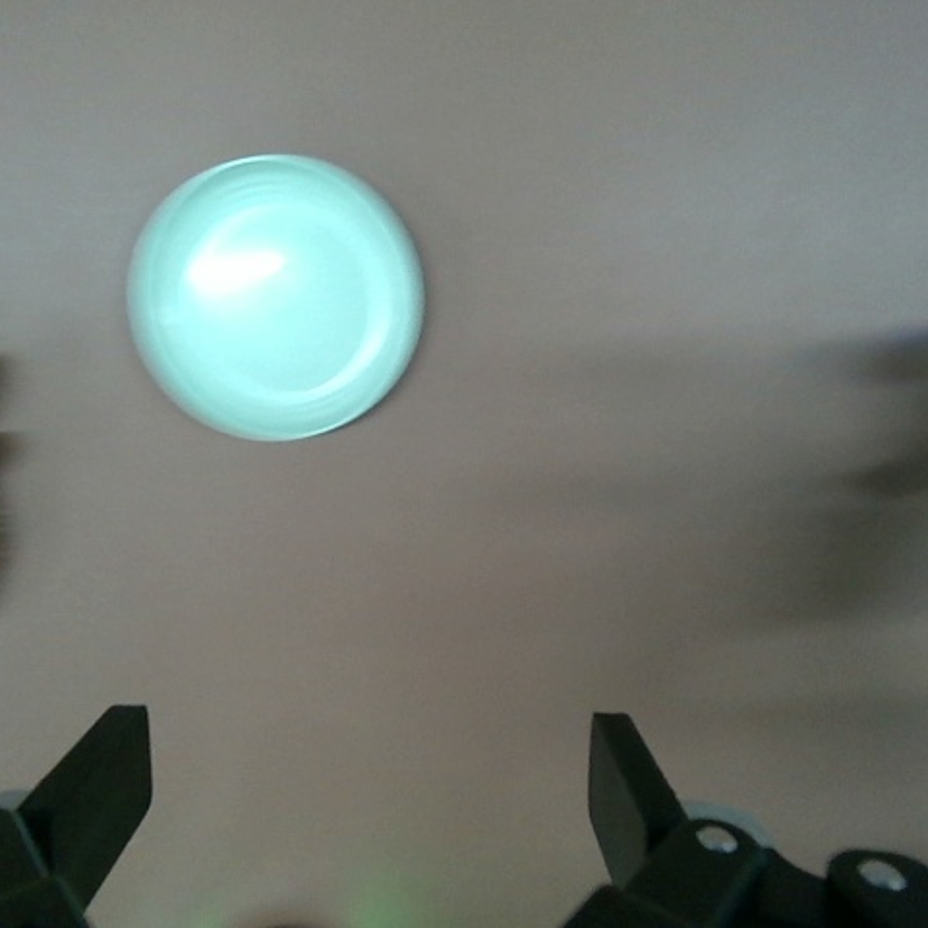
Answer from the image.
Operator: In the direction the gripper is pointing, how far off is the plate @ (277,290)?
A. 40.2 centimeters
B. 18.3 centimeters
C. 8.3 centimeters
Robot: A
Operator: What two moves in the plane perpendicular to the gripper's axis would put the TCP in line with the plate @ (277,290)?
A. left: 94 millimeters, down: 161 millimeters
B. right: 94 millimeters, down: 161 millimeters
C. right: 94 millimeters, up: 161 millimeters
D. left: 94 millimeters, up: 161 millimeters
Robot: D
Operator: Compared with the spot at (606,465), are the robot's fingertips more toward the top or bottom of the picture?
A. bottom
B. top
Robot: A
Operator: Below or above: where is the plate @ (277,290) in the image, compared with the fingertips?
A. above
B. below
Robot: A
